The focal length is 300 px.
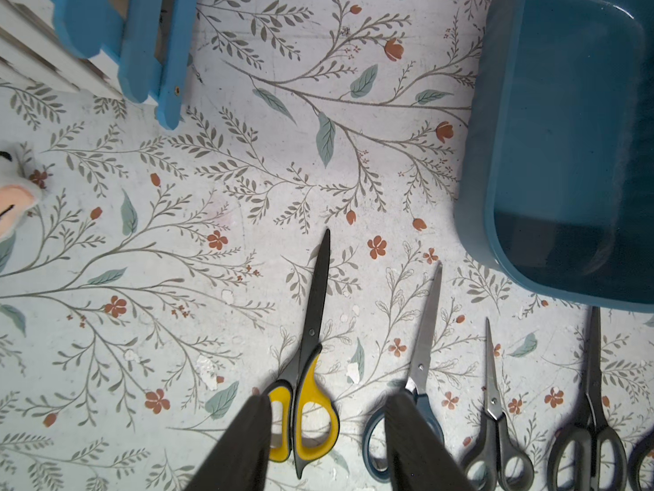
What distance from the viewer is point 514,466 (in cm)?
23.7

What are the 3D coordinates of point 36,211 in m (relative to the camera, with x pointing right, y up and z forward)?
(-0.209, 0.024, 0.225)

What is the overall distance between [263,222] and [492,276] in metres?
0.18

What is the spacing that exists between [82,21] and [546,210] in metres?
0.30

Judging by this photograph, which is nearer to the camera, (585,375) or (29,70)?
(29,70)

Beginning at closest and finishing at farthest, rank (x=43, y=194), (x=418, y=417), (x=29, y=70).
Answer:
(x=418, y=417), (x=29, y=70), (x=43, y=194)

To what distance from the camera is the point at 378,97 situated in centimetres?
22.5

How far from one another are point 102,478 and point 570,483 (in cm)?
37.1

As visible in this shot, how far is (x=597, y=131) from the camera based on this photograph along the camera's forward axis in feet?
0.75

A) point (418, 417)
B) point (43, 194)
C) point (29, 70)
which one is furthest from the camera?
point (43, 194)

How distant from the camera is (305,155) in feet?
0.74

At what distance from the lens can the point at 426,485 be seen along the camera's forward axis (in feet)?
0.20

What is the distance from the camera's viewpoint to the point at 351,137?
226 mm

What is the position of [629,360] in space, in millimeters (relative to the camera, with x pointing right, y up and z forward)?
(251, -89, 236)

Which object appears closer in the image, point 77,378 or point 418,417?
point 418,417

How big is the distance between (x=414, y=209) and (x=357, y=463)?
192 millimetres

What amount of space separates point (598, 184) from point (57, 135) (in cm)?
41.8

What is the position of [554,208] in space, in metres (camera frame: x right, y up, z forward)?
(0.184, 0.028, 0.230)

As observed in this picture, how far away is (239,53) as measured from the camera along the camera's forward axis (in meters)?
0.22

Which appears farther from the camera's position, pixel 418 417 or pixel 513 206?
pixel 513 206

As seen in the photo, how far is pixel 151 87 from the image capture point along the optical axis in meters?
0.19

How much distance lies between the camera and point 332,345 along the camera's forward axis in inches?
9.11
